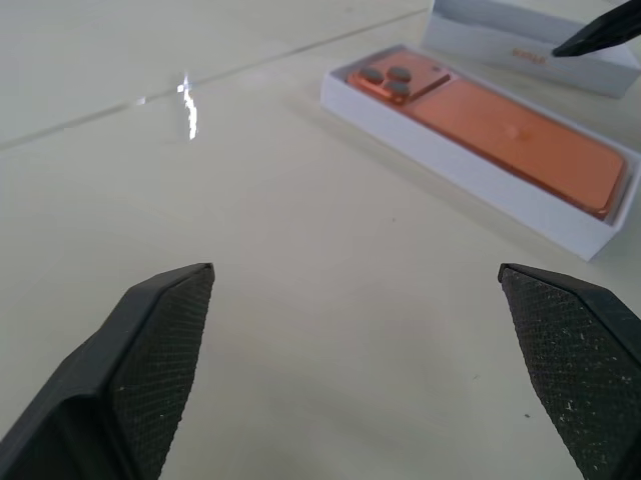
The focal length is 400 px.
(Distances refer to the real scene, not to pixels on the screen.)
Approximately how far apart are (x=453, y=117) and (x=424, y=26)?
0.641 ft

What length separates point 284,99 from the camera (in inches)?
9.80

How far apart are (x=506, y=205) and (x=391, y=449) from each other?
146 mm

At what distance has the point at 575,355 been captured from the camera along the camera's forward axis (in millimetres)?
73

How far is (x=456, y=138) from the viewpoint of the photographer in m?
0.21

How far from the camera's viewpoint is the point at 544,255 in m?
0.19

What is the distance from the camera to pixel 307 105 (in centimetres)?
24.9

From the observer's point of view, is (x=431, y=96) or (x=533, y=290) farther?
(x=431, y=96)

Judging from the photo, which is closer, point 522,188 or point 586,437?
point 586,437

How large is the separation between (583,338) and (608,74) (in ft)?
1.15

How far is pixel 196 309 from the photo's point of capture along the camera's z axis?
0.09 meters

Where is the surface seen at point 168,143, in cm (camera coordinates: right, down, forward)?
(-7.9, -5.1, 20.4)

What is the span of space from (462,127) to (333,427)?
0.18 metres

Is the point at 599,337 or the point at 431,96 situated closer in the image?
the point at 599,337

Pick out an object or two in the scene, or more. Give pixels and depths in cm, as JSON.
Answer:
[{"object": "phone", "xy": [500, 130], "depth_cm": 22.7}]

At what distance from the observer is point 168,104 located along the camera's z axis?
0.747 feet

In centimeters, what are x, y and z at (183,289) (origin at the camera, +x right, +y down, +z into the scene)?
(-2.9, 1.0, 8.3)

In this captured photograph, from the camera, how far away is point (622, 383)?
61 mm
